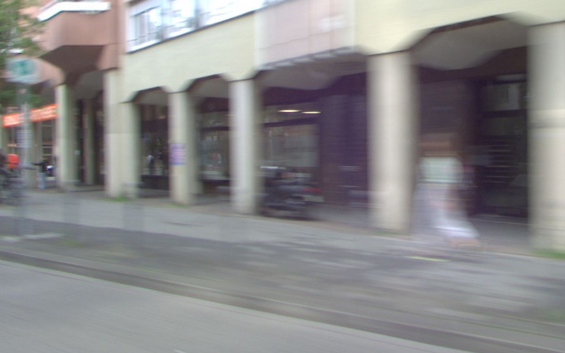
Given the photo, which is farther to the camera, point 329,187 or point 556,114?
point 329,187

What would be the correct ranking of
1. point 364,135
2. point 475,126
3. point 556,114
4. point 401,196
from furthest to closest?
1. point 364,135
2. point 475,126
3. point 401,196
4. point 556,114

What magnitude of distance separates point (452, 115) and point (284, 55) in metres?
3.87

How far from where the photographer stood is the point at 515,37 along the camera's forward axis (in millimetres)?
8441

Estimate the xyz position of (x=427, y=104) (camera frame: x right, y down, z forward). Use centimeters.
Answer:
(326, -155, 1112)

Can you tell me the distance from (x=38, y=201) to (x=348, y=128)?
34.2 ft

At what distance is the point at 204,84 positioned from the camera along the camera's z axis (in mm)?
14778

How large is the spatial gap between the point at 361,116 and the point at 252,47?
311cm

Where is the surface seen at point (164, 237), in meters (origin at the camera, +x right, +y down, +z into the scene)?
(-2.03, 1.03, 9.54)

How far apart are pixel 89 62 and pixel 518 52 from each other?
1497cm

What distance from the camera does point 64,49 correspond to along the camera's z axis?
18671mm

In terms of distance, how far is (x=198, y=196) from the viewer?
18.0 meters

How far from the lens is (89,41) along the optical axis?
18155mm

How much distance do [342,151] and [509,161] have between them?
4457 mm

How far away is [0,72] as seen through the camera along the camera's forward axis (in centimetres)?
1613

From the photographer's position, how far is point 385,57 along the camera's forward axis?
893 centimetres

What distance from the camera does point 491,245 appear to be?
767cm

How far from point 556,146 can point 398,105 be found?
9.59 feet

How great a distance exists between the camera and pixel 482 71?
394 inches

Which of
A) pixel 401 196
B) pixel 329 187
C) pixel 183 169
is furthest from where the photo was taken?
pixel 183 169

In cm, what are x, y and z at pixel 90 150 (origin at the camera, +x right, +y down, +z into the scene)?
(-948, -130, 2770)

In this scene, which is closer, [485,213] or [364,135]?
[485,213]

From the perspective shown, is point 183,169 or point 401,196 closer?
point 401,196
